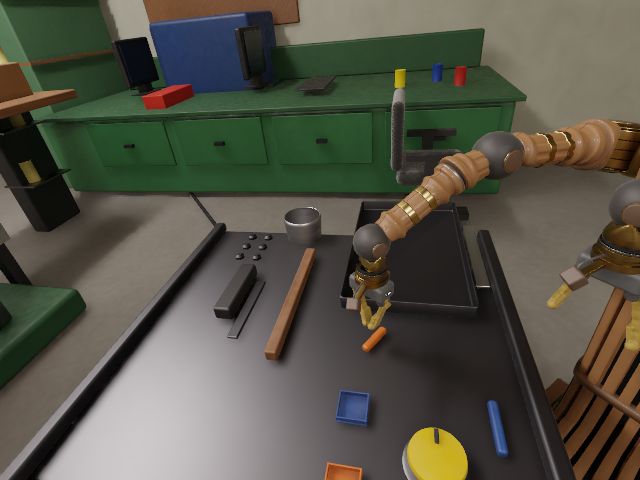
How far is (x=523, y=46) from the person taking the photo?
3771 millimetres

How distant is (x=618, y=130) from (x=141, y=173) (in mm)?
3807

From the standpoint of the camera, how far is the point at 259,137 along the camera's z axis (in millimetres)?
3130

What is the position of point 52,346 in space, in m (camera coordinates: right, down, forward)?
(-1.547, 0.616, 2.058)

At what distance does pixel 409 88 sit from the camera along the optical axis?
3.117 m

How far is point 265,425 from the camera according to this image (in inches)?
27.17

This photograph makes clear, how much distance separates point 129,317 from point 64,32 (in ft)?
11.367

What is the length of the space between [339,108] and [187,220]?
5.464 ft

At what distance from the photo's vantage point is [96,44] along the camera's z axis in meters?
4.172

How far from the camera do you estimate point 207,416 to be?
71.7 centimetres

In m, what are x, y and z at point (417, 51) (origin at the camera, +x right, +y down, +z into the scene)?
(1.023, -1.977, 3.733)

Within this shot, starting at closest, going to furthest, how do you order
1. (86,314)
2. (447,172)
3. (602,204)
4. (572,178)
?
1. (447,172)
2. (86,314)
3. (602,204)
4. (572,178)

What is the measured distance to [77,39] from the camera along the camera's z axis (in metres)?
3.929

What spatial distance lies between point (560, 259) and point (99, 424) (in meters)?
2.563

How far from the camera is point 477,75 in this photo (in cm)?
333.7

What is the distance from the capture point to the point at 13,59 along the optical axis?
11.288 ft

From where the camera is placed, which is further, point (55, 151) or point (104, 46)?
point (104, 46)

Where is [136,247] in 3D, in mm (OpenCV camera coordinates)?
(-1504, 61, 2916)

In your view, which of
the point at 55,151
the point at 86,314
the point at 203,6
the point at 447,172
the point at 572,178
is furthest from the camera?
the point at 203,6

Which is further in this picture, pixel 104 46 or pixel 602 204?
pixel 104 46

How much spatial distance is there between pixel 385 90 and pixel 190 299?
2.753 metres

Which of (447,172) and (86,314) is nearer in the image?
(447,172)

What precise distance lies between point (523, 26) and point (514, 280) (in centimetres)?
302.2
